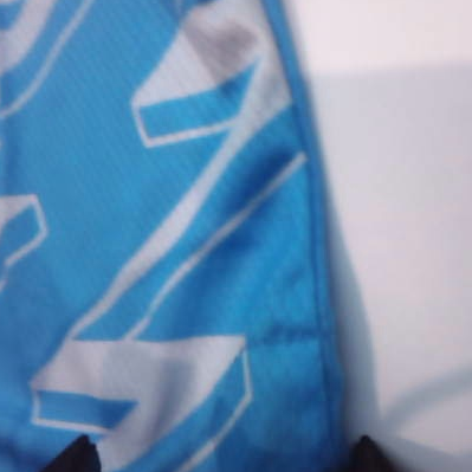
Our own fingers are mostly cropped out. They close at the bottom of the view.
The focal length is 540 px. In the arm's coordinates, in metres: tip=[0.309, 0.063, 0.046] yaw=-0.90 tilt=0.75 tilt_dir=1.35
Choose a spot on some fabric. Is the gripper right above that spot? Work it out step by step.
Fabric: pixel (111, 256)
Spot straight below the gripper: (290, 424)
Gap right in the picture ≈ -0.057 m
Gap up in the picture ≈ 0.035 m
Picture right, in the arm's axes = (cos(yaw), sin(yaw)) = (cos(-0.90), sin(-0.90)) = (0.622, -0.783)
Picture up, in the arm's axes = (-sin(yaw), cos(yaw)) = (0.783, 0.622)
Move = gap right * picture right + gap up * picture up = -0.057 * (0.622, -0.783) + 0.035 * (0.783, 0.622) = (-0.008, 0.066) m
Goal = tip + move = (0.309, 0.063) + (-0.008, 0.066) = (0.301, 0.129) m
Distance to move = sqrt((-0.008)^2 + 0.066^2) = 0.066 m
Lined up (within 0.02 m)? 0.066 >= 0.02, so no
